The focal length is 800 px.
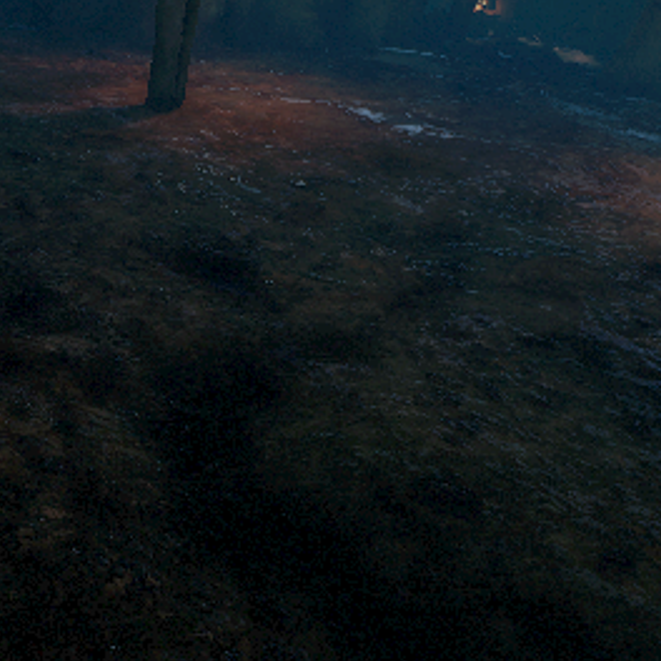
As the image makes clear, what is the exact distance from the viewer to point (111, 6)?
47.4 feet

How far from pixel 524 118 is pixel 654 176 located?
2432mm

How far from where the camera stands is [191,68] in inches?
484

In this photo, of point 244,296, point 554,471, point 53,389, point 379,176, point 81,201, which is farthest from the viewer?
point 379,176

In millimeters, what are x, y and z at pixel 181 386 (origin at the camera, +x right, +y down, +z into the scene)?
(-797, 296, 4131)

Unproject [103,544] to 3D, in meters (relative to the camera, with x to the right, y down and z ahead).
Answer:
(-0.81, 0.77, 2.74)

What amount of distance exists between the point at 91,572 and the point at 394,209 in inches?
214

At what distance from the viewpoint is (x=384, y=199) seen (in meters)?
7.72

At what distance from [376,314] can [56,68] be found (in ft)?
25.3

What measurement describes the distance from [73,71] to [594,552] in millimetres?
9804

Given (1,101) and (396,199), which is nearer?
(396,199)

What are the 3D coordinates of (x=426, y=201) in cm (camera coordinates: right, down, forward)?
(82, -121, 798)

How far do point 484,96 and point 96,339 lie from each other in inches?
451

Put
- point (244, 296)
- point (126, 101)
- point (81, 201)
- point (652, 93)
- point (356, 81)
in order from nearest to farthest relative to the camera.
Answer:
point (244, 296), point (81, 201), point (126, 101), point (356, 81), point (652, 93)

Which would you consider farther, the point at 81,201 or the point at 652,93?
the point at 652,93

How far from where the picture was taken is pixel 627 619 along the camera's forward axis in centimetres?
329

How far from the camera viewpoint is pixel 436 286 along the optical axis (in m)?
6.08

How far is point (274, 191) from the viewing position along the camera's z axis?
24.3 feet

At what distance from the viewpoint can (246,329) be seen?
4.79 meters

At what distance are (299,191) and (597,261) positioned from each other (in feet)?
8.32

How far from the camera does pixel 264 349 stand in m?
4.61

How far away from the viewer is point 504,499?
3.71 m

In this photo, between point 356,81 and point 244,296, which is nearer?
point 244,296
